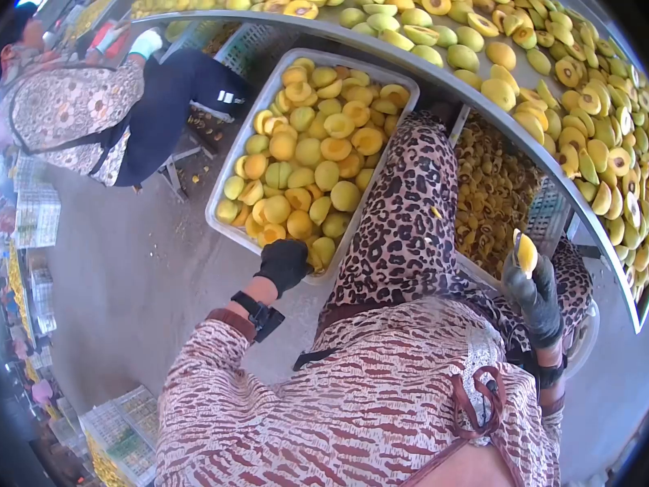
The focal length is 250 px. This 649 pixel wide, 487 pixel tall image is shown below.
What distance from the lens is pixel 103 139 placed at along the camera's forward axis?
416 millimetres

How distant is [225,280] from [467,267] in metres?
0.77

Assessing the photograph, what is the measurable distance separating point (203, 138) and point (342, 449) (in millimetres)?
1066

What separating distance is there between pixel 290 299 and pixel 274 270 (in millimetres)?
424

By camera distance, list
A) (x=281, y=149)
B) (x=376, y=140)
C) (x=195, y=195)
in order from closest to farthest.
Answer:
1. (x=376, y=140)
2. (x=281, y=149)
3. (x=195, y=195)

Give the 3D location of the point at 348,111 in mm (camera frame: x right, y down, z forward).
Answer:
(56, -291, 493)

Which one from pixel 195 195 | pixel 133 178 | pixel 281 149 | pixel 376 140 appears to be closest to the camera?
pixel 376 140

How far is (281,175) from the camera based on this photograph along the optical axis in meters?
0.54

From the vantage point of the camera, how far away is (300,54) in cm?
50.8

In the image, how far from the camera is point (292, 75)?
1.681 feet

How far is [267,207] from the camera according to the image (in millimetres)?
540

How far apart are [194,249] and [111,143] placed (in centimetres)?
54.9

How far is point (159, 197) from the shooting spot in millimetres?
934

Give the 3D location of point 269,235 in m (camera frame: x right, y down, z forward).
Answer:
(-0.126, -0.019, 0.568)

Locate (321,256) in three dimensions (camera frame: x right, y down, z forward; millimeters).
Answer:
(-6, 27, 531)

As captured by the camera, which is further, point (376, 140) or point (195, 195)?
point (195, 195)

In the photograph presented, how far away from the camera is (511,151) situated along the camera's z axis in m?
0.55

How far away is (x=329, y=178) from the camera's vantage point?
50.6 cm

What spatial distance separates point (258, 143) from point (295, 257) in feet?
1.02

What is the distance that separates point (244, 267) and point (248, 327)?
492 millimetres

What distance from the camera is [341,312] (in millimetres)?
381

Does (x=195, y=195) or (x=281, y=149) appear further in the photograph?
(x=195, y=195)
